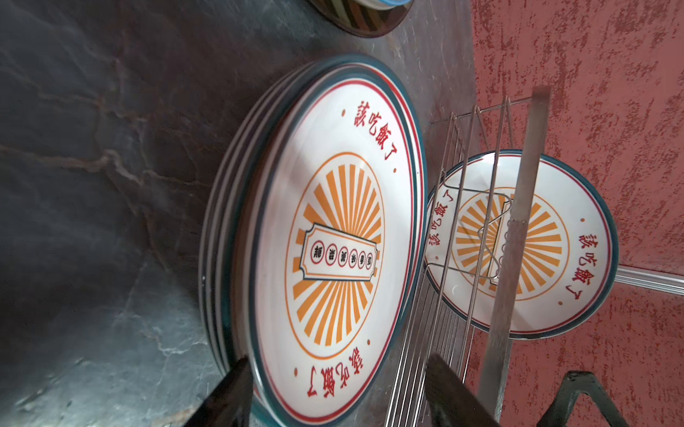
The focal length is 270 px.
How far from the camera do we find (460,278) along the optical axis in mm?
290

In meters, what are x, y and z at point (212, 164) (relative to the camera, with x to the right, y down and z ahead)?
(-0.057, -0.020, 0.119)

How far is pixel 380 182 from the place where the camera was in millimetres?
193

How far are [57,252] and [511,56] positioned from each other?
58.2 cm

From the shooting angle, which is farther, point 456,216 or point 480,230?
point 480,230

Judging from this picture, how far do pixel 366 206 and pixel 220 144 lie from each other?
0.315 feet

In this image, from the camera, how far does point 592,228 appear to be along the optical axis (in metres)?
0.269

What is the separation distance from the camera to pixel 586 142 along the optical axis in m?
0.506

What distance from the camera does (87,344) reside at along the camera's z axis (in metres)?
0.091

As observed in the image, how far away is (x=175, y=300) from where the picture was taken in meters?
0.113

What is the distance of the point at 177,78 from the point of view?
10.4cm

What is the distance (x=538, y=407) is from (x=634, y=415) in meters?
0.176

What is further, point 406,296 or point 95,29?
point 406,296

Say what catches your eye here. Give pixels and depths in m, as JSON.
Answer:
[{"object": "dark-striped plate", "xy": [357, 19], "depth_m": 0.149}]

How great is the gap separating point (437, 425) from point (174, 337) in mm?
107

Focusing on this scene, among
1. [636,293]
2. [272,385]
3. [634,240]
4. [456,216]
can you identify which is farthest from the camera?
[636,293]

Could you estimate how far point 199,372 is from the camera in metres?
0.126

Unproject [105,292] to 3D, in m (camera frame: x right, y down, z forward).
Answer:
(-0.083, 0.026, 0.093)
